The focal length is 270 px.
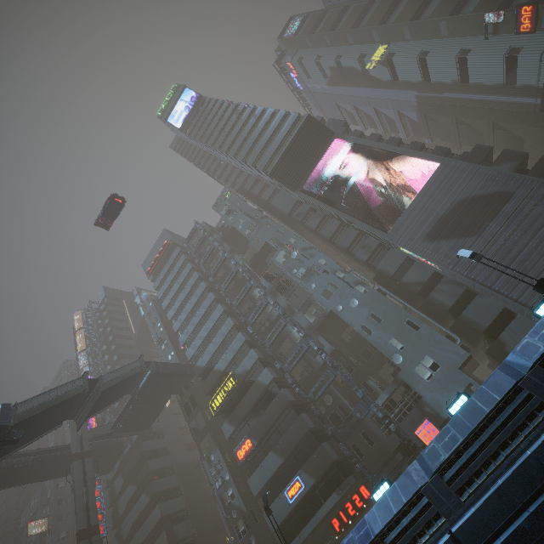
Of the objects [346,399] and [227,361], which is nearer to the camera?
[346,399]

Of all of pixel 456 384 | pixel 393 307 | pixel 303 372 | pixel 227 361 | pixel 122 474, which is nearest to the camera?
pixel 456 384

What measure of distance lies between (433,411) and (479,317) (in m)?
8.83

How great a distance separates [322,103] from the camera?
7150 centimetres

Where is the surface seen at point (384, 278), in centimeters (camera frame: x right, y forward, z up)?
(1204, 2908, -68)

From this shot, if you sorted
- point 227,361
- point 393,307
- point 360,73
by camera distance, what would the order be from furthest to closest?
1. point 360,73
2. point 227,361
3. point 393,307

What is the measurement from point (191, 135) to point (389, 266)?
49.4 m

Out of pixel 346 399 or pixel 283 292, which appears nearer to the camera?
pixel 346 399

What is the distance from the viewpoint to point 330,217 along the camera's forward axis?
36.6m

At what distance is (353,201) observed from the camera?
51344 mm

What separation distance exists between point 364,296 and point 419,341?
6.57m

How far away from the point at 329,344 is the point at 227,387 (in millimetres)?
12978

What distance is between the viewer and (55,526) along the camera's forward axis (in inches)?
1964

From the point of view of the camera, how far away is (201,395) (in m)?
38.0

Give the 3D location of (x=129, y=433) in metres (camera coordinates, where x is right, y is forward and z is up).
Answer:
(-19.37, 37.00, -21.91)

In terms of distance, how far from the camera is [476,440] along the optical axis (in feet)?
36.2

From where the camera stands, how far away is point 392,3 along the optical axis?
44719 mm

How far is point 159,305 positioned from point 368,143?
44.5 metres

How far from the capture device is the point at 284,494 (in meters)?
24.1

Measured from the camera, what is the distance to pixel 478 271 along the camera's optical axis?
70.9 ft

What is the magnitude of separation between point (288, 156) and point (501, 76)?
3037 cm

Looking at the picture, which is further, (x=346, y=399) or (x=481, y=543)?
(x=346, y=399)

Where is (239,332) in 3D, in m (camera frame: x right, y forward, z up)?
(-4.04, 33.56, -7.50)
